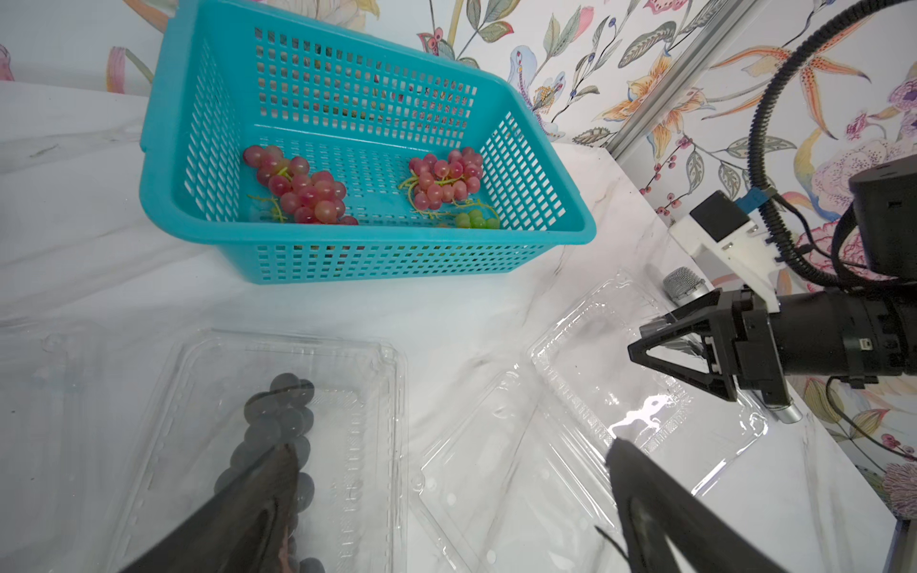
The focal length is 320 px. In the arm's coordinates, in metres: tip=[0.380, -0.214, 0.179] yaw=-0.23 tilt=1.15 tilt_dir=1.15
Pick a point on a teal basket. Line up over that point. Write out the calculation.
Teal basket: pixel (265, 76)
Spot straight below the gripper: (361, 505)
Gap right in the picture ≈ -0.162 m
Gap up in the picture ≈ 0.333 m
Picture right, in the arm's axes = (cos(yaw), sin(yaw)) = (cos(-0.23), sin(-0.23)) = (0.974, -0.228)
Picture up, in the arm's axes = (-sin(yaw), cos(yaw)) = (0.228, 0.974)
Move = gap right * picture right + gap up * picture up = -0.162 * (0.974, -0.228) + 0.333 * (0.228, 0.974) = (-0.082, 0.361) m
New position = tip + move = (0.380, -0.214) + (-0.082, 0.361) = (0.298, 0.147) m
Length of the move = sqrt((-0.082)^2 + 0.361^2) = 0.370 m
Lined up before moving (within 0.02 m)? 0.370 >= 0.02, so no
